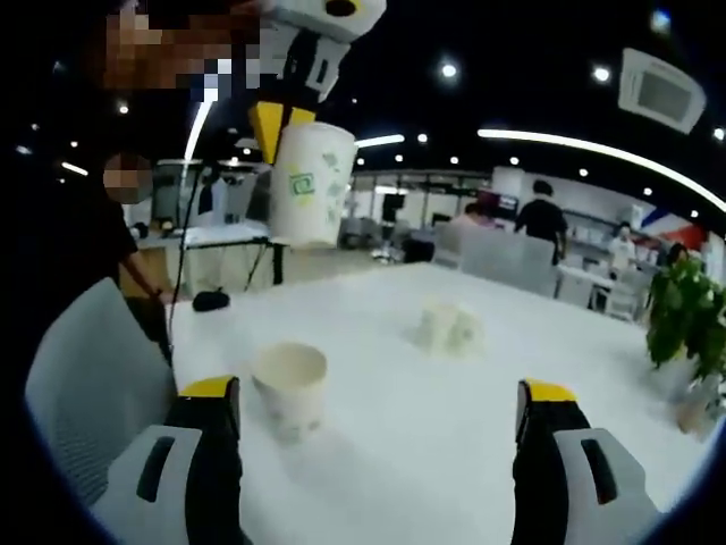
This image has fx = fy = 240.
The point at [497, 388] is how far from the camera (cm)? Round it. 32 cm
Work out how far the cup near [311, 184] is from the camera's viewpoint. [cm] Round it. 15 cm
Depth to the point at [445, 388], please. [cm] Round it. 32 cm
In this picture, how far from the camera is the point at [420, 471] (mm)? 180 mm
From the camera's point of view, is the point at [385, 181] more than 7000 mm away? no
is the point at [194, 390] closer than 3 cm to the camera no
